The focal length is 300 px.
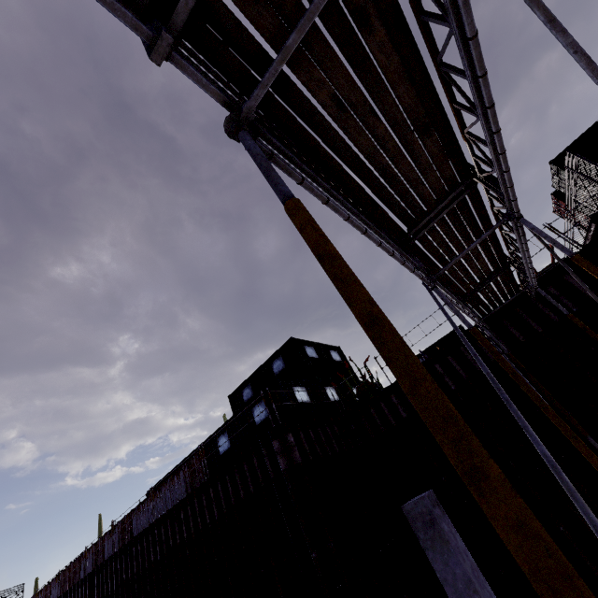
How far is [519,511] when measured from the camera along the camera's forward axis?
0.68m

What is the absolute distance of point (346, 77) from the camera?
265 centimetres

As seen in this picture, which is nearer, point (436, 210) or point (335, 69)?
point (335, 69)

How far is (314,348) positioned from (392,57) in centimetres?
1547

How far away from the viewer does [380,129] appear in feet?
10.4

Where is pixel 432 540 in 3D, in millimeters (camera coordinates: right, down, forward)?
(2776, 5036, 6234)

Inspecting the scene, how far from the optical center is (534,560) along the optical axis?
25.0 inches

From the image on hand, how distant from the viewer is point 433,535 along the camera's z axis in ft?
20.5

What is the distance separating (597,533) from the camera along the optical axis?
1.44m

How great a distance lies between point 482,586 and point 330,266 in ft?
26.6

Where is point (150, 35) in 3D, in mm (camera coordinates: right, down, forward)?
(-788, -1404, 1591)

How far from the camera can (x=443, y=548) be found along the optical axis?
6.08 meters

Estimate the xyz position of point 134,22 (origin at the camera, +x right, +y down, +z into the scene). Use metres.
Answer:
(-0.84, -1.41, 1.53)

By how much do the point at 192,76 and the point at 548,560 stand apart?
8.17 feet

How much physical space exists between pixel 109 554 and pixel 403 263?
84.1ft

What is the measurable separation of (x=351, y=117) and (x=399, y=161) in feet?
3.11

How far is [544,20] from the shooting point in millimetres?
1628

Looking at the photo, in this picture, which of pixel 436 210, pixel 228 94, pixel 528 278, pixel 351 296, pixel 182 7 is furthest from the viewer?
pixel 528 278

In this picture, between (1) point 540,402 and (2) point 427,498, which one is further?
(2) point 427,498

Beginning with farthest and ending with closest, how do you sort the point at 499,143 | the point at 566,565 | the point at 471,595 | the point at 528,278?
the point at 528,278 > the point at 471,595 > the point at 499,143 > the point at 566,565

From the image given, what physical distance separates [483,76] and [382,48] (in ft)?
2.83

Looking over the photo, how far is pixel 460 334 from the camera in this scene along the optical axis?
10.6 ft

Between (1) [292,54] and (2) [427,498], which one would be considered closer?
(1) [292,54]
